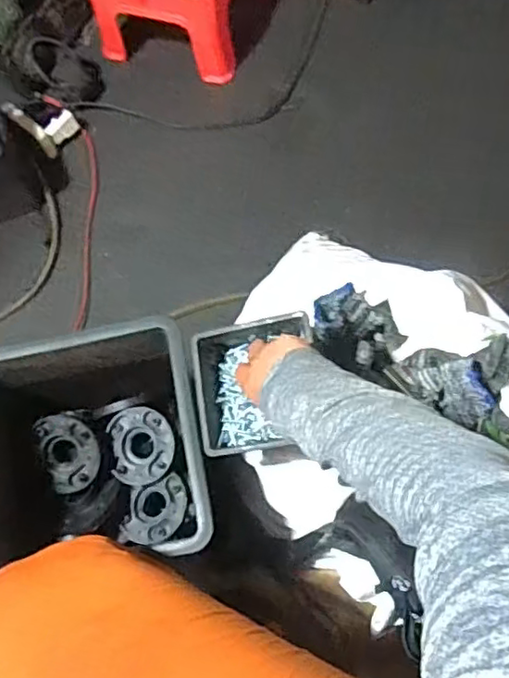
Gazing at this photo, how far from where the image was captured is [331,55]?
1.121 metres

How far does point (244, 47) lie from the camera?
42.75 inches

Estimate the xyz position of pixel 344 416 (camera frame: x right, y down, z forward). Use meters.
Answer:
(0.064, 0.055, 0.433)

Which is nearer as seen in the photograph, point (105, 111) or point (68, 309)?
point (68, 309)

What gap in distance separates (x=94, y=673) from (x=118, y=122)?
90.0 cm

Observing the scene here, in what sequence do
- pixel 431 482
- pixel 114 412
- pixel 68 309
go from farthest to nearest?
pixel 68 309
pixel 114 412
pixel 431 482

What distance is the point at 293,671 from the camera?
47.5cm

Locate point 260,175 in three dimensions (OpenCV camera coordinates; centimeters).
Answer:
(1.3, -27.6, 110.9)

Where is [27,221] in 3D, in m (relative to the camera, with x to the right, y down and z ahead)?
(-0.361, -0.183, 1.048)

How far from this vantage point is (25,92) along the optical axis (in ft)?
3.667

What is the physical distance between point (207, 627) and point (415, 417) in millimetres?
261

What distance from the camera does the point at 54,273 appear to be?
104.1 cm

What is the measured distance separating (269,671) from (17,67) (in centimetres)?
102.4

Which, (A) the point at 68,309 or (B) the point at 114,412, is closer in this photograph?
(B) the point at 114,412

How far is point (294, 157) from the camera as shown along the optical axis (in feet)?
3.697

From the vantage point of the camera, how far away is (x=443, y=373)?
655 millimetres

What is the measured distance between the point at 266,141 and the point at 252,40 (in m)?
0.155

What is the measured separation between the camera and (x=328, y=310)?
0.689 meters

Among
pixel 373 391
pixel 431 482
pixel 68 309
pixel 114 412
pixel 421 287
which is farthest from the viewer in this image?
pixel 68 309

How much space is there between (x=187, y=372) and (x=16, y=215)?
534 mm

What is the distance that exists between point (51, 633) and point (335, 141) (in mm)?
935

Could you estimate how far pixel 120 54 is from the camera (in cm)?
114.9

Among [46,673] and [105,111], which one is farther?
[105,111]
